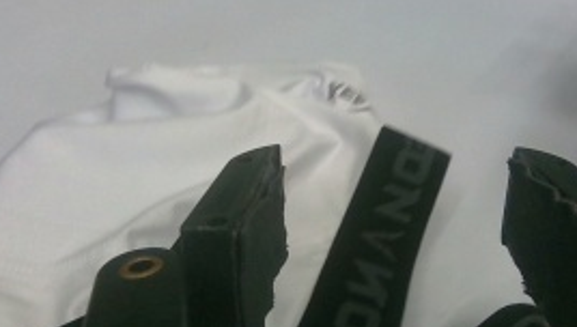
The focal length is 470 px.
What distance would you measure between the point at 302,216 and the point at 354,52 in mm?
133

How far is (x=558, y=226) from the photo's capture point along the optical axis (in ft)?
0.25

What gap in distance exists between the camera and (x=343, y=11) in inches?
13.05

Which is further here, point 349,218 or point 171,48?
point 171,48

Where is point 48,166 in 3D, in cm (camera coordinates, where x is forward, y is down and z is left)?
(18.4, 0.1, 8.7)

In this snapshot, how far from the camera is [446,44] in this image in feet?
1.03

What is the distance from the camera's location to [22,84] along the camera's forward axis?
0.27m

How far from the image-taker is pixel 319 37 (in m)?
0.31

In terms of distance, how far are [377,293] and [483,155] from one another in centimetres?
11.5

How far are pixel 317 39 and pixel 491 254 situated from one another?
7.00 inches

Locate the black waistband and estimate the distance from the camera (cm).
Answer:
[371,265], 18.6 cm

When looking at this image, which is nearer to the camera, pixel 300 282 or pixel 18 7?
pixel 300 282

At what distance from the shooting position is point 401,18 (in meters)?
0.33

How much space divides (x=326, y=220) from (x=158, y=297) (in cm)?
15.7

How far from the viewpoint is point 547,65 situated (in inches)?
11.97

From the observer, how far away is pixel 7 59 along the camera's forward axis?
0.28m

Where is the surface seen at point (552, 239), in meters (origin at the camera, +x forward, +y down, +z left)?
(0.078, 0.014, -0.047)

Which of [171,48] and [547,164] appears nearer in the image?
[547,164]
